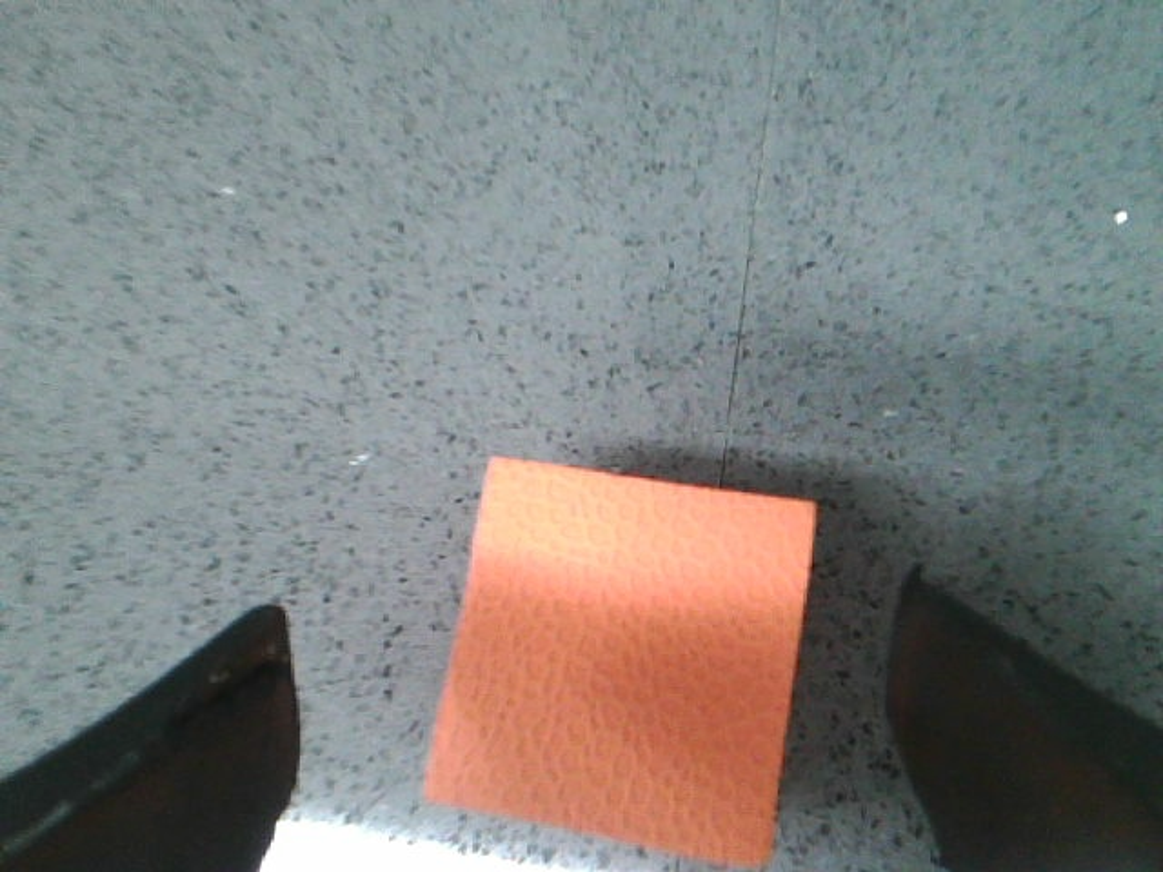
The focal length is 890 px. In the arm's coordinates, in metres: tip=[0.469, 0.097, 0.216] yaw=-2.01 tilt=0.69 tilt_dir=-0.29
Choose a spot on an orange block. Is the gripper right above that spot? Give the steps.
Orange block: pixel (615, 703)
Going straight down, the gripper lands at: (626, 674)
Error right in the image ≈ -0.002 m
Error up in the image ≈ -0.005 m
Image right, in the arm's axes = (cos(yaw), sin(yaw)) = (cos(-2.01), sin(-2.01)) = (-0.425, -0.905)
Image up, in the arm's axes = (-sin(yaw), cos(yaw)) = (0.905, -0.425)
Move = error right × image right + error up × image up = -0.002 × (-0.425, -0.905) + (-0.005) × (0.905, -0.425) = (-0.004, 0.004) m
Target = tip + move = (0.469, 0.097) + (-0.004, 0.004) = (0.465, 0.101) m
Distance to move = √((-0.004)² + 0.004²) = 0.006 m
Lined up (within 0.02 m)? 0.006 < 0.02, so yes
